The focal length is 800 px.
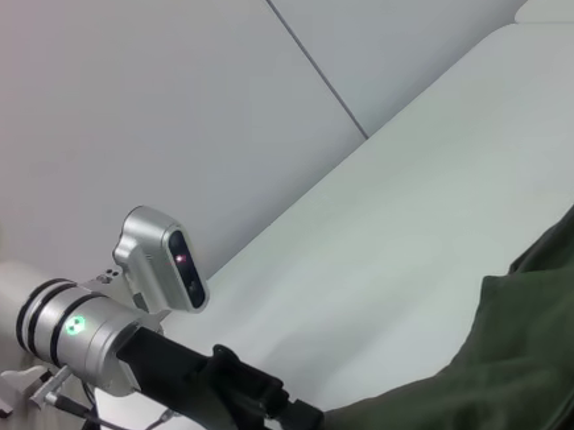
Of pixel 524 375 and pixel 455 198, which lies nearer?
pixel 524 375

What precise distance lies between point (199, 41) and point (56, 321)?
385 mm

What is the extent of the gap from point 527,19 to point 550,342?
0.512 metres

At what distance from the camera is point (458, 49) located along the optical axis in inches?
35.70

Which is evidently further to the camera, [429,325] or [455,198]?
[455,198]

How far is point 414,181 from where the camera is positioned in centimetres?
72.8

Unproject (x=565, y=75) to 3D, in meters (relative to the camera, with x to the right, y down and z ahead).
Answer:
(0.244, -0.122, 0.692)

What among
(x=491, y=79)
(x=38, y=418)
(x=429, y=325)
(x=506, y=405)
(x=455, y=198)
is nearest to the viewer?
(x=506, y=405)

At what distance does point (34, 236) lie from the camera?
0.836 meters

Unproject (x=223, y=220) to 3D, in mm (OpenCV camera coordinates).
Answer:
(-69, 7, 884)

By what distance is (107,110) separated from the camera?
2.696 ft

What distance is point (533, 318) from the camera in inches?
18.08

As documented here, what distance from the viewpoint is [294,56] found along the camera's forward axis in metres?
0.859

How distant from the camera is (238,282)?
2.658 ft

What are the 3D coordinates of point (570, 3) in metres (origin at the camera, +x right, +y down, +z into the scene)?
(0.289, -0.216, 0.806)

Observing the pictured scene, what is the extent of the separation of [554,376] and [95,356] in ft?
0.931

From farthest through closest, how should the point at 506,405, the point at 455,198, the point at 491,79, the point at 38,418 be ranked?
the point at 38,418
the point at 491,79
the point at 455,198
the point at 506,405

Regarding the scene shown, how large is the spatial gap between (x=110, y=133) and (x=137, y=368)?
37.0 cm

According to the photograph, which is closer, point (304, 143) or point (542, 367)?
point (542, 367)

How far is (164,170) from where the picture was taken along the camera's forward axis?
85.3cm

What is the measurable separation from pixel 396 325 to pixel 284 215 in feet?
1.047

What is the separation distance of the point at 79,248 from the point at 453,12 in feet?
1.579

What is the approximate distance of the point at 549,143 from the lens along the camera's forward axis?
0.622 m
